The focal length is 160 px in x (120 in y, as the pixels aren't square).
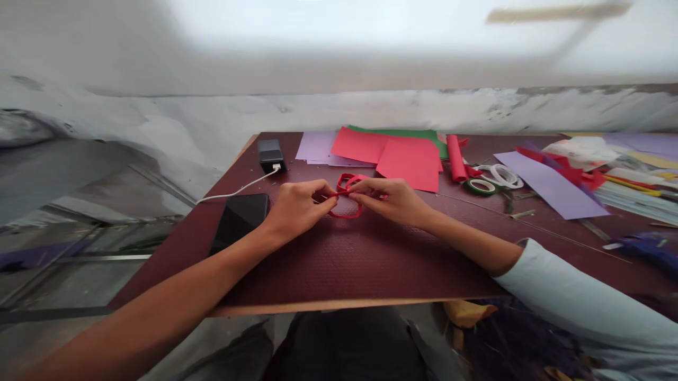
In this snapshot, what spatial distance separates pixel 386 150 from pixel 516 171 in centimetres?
33.5

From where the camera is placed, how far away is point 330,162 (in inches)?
17.46

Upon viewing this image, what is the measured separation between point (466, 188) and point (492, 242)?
23.3 centimetres

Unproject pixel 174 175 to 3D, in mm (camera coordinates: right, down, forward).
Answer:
(-785, -99, 801)

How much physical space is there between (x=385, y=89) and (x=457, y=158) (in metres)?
0.348

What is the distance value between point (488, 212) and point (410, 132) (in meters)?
0.428

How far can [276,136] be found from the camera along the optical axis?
55.7 centimetres

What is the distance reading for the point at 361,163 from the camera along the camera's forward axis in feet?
1.447

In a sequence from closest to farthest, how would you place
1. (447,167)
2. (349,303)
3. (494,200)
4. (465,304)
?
(349,303), (494,200), (447,167), (465,304)

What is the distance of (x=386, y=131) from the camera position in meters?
0.602

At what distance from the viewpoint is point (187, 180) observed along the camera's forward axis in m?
0.842

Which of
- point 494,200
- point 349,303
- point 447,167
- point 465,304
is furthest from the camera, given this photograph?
point 465,304

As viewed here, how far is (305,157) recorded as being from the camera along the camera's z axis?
0.462 m

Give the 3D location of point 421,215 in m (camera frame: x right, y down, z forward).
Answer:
(0.119, 0.046, 0.226)

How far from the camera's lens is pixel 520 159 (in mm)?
451

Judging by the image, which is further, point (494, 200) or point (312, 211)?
point (494, 200)

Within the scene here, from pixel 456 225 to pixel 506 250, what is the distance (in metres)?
0.063

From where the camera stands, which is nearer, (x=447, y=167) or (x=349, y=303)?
(x=349, y=303)

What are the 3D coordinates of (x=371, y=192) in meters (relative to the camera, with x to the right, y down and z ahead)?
(0.067, 0.006, 0.299)

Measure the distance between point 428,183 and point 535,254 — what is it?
0.716 ft

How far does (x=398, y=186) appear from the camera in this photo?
0.229m

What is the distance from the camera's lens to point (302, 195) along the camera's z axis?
0.209 meters
